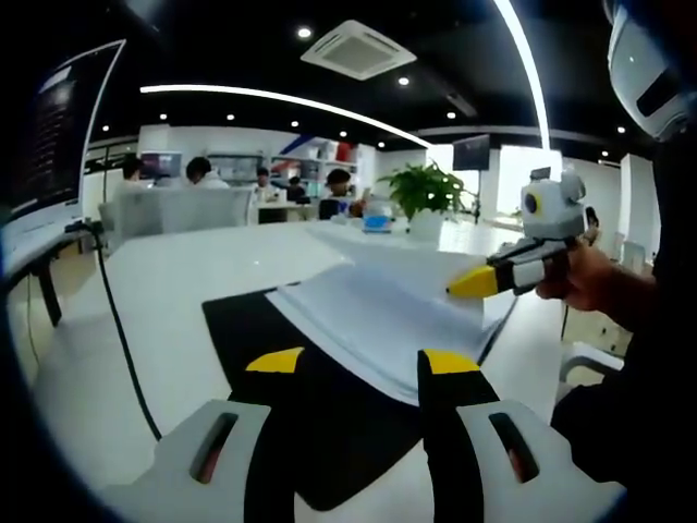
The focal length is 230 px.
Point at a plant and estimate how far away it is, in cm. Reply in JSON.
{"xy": [423, 192], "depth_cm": 83.3}
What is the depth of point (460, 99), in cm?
324.2
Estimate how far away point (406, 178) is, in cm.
84.7
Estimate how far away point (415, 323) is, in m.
0.278
